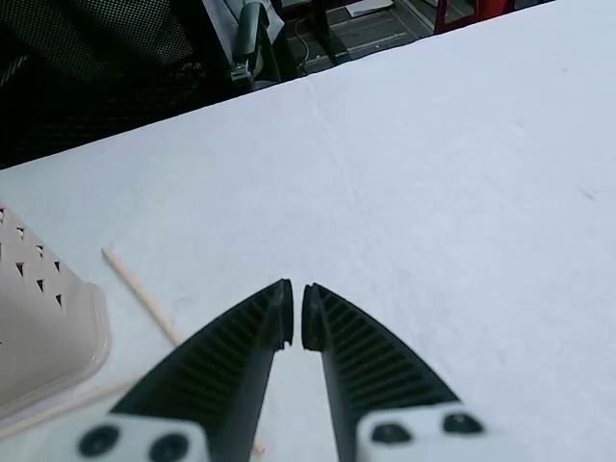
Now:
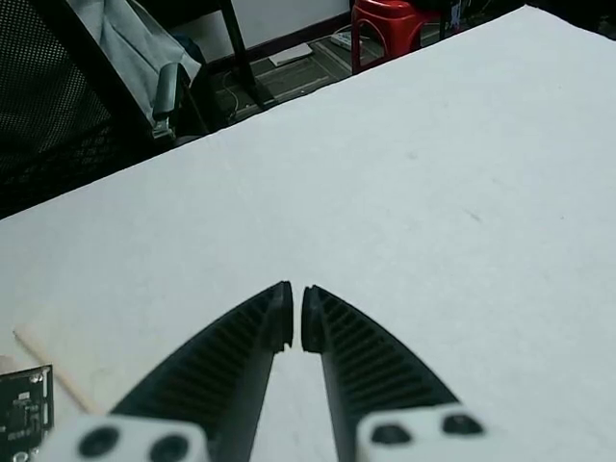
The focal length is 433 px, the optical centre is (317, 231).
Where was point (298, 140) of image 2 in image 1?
[393, 92]
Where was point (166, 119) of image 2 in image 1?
[245, 61]
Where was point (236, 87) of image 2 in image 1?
[308, 35]
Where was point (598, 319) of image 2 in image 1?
out of view
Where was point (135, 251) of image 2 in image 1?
[219, 189]
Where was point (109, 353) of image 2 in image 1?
[191, 284]
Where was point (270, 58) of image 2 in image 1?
[347, 7]
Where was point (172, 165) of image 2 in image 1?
[259, 105]
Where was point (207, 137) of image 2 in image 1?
[296, 80]
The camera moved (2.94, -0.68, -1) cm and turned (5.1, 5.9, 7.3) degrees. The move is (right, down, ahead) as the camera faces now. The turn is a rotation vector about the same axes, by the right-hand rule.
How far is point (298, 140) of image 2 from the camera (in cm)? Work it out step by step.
Same point in image 1: (393, 92)
Lens distortion: small
Without the rotation = (393, 92) rotated by (-5.1, -5.9, -7.3) degrees = (331, 129)
Parallax in x = 331 - 298 = 33 px
Pixels from centre = 331 - 317 = 14 px
Depth = (focal length * move right - pixels from centre * move ahead) / parallax = (433 * 2.94 - 14 * (-1)) / 33 = (1273.02 - (-14)) / 33 = 1287.02 / 33 = 39.0 cm
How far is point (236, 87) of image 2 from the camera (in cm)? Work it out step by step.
Same point in image 1: (308, 35)
Lens distortion: small
Without the rotation = (308, 35) rotated by (-5.1, -5.9, -7.3) degrees = (242, 83)
Parallax in x = 242 - 236 = 6 px, too small to triangulate
Depth ≈ 174.5 cm
